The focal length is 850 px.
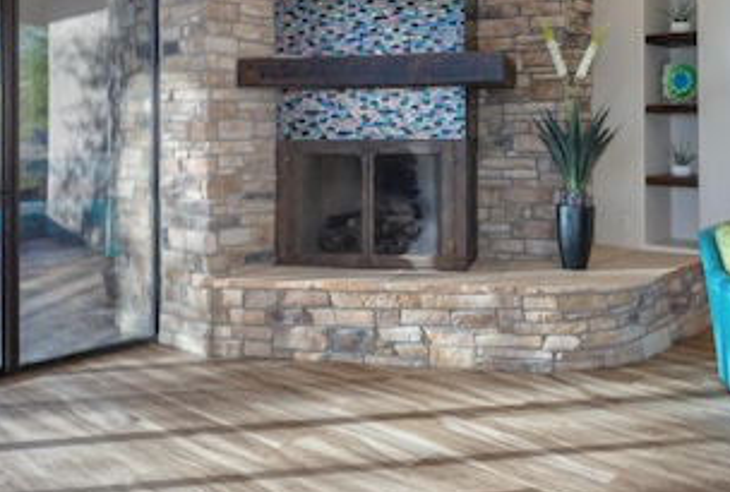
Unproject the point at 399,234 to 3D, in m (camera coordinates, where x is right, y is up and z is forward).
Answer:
(0.23, 0.08, 5.52)

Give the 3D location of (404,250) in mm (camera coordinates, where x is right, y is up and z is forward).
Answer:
(265, -25, 5505)

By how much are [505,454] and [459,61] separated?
2.44 metres

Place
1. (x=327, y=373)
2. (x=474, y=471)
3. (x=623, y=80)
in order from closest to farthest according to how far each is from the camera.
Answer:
1. (x=474, y=471)
2. (x=327, y=373)
3. (x=623, y=80)

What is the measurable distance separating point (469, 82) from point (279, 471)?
8.59 feet

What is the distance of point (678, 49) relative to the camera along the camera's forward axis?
20.4ft

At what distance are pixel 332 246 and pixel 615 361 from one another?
1936 millimetres

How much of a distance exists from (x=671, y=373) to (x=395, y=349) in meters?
1.59

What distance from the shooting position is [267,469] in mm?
3544

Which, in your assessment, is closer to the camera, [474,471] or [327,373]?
[474,471]

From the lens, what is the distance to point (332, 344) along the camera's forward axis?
17.1ft

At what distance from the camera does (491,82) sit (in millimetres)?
5061

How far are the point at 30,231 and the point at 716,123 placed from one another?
450 cm

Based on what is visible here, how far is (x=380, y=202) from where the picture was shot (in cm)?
551

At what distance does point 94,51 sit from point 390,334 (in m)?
2.51

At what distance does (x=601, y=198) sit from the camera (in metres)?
6.26

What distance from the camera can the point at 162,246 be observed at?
5.67 metres

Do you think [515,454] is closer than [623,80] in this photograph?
Yes

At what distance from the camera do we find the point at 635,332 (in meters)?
4.98

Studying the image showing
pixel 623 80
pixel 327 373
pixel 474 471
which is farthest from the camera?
pixel 623 80

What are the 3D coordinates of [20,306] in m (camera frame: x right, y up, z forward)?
(-1.96, -0.33, 5.11)

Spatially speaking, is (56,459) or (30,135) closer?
(56,459)

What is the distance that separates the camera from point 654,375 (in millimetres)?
4728
